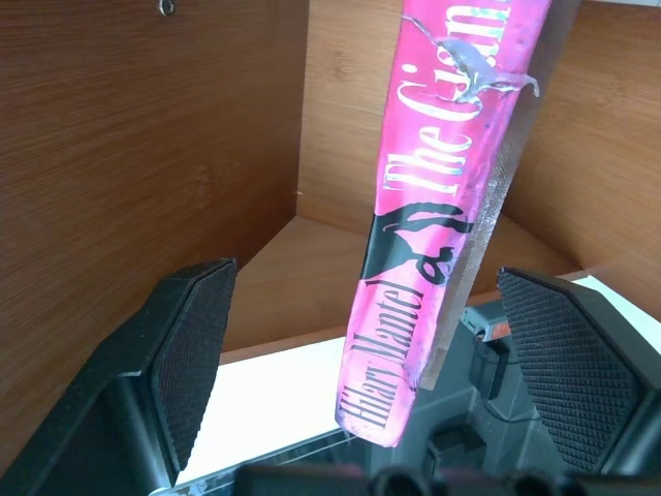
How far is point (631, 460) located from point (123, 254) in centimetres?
16.5

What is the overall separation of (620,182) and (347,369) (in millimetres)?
252

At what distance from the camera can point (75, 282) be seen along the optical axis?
0.467ft

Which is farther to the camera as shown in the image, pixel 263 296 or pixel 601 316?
pixel 263 296

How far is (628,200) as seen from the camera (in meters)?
0.275

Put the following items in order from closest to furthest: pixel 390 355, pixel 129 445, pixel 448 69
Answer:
pixel 129 445
pixel 448 69
pixel 390 355

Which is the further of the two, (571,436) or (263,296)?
(263,296)

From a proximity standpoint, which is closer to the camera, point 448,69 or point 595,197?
point 448,69

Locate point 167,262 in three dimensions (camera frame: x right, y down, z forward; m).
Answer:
(-0.075, 0.006, 0.188)

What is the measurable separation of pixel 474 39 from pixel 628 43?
245mm

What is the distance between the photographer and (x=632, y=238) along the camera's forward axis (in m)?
0.277

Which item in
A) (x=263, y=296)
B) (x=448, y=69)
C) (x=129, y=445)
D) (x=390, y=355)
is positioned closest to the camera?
(x=129, y=445)

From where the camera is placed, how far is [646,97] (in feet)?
0.826

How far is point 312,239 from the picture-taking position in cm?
31.8

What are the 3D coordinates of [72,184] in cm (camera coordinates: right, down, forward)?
(-8.5, -2.1, 13.2)

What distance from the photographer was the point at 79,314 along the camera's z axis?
146 millimetres

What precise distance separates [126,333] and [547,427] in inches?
3.37

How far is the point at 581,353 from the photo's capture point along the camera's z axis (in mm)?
75

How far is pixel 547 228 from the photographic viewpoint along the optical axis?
13.33 inches

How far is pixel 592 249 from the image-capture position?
30.6 centimetres

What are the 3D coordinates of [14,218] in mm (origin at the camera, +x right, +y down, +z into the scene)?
(-91, -9, 116)

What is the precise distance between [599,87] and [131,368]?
329 mm

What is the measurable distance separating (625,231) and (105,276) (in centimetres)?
31.9
